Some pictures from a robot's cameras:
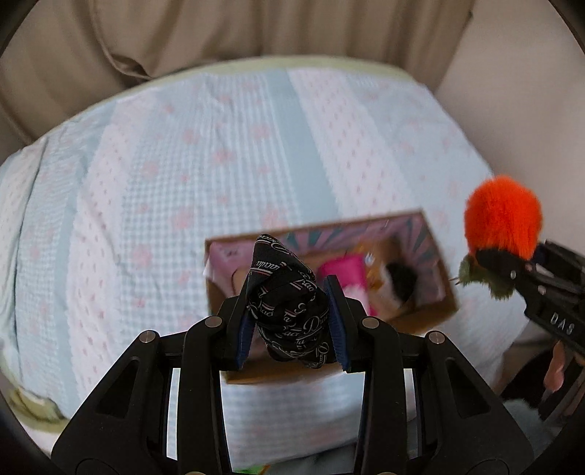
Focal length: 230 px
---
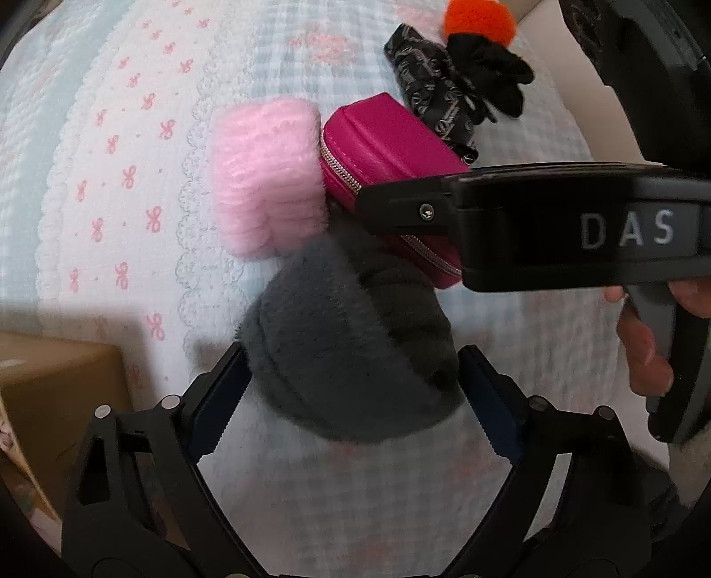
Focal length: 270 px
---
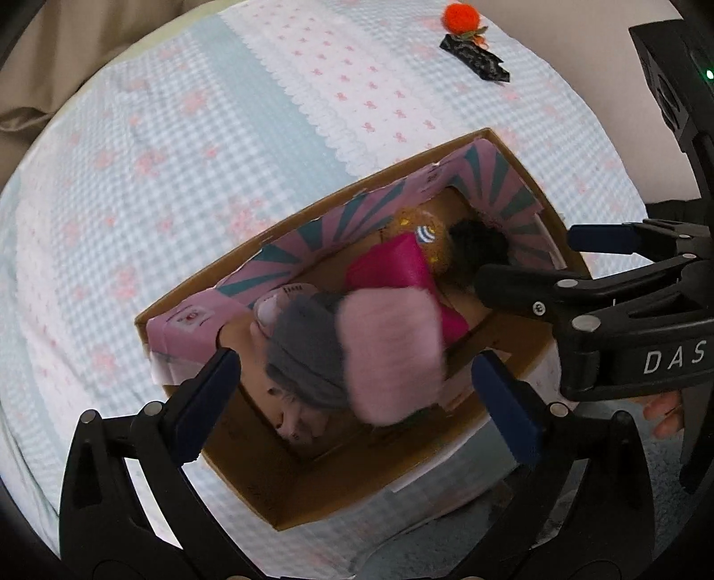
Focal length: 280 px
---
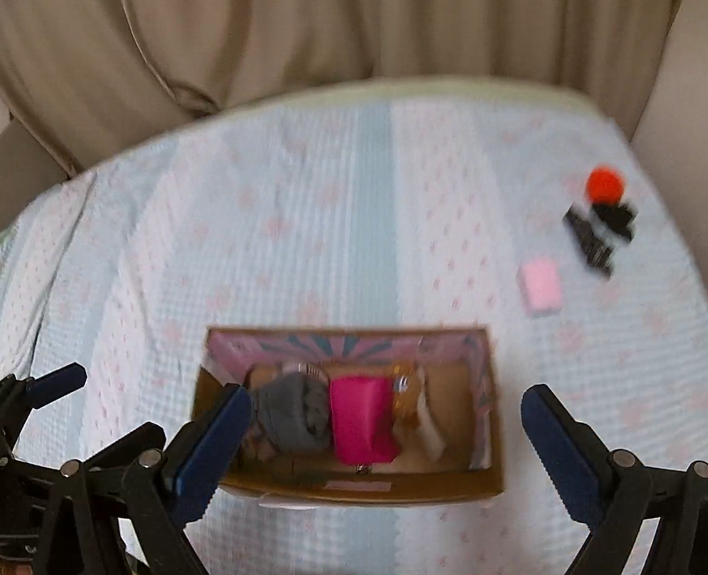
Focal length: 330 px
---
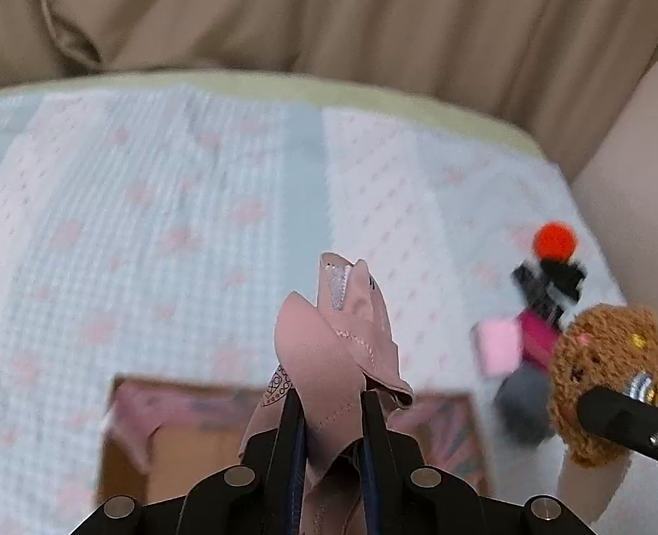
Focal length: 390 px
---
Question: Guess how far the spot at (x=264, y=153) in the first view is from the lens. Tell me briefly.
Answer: 51.0cm, roughly.

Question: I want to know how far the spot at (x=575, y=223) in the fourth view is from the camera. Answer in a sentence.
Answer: Its depth is about 41.4cm.

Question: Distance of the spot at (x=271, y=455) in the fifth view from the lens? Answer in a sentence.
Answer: The spot at (x=271, y=455) in the fifth view sits about 8.6cm away.

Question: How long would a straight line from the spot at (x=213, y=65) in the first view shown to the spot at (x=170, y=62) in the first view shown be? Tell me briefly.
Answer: About 15.6cm.

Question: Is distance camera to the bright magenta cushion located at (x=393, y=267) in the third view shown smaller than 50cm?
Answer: yes

